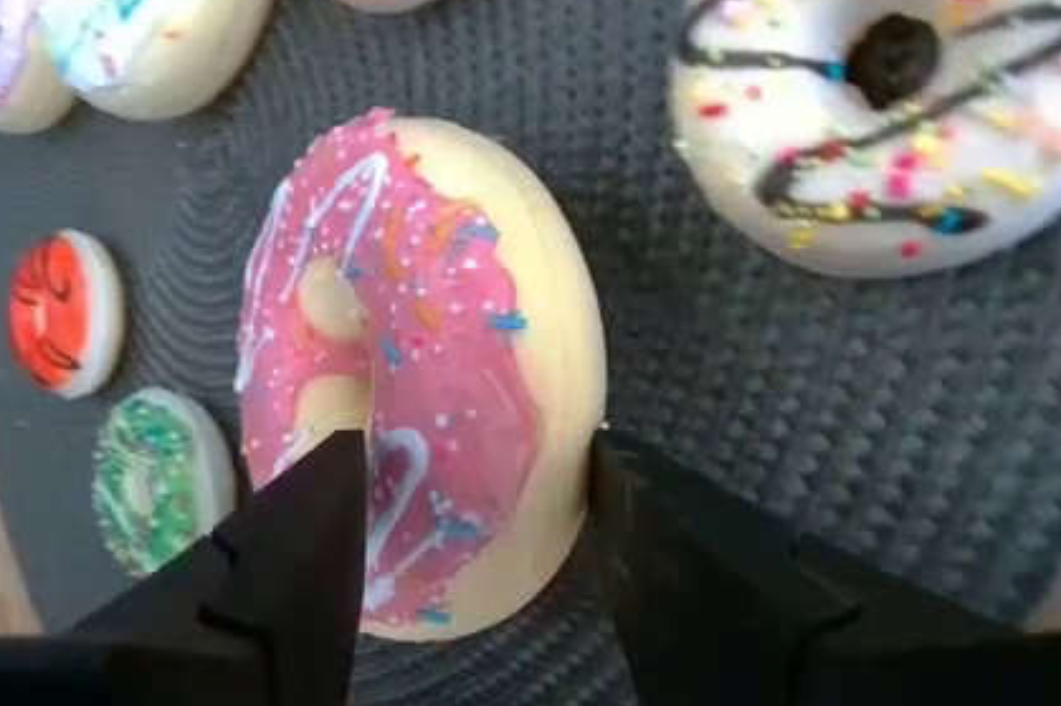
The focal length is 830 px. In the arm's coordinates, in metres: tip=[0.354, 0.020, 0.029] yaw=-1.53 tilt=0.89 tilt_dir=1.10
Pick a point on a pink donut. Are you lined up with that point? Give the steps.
Pink donut: at (459, 507)
Going straight down, the gripper lands at: (494, 464)
Offset right in the picture ~ 0.000 m
Offset up in the picture ~ -0.005 m
Picture right, in the arm's axes = (cos(yaw), sin(yaw)) = (cos(-1.53), sin(-1.53)) = (0.041, -0.999)
Picture up, in the arm's axes = (-sin(yaw), cos(yaw)) = (0.999, 0.041)
Move = offset right * picture right + offset up * picture up = 0.000 * (0.041, -0.999) + (-0.005) * (0.999, 0.041) = (-0.005, 0.000) m
Goal = tip + move = (0.354, 0.020) + (-0.005, 0.000) = (0.349, 0.020) m
Distance to move = sqrt((-0.005)**2 + 0.000**2) = 0.005 m
Lined up (within 0.02 m)? 0.005 < 0.02, so yes
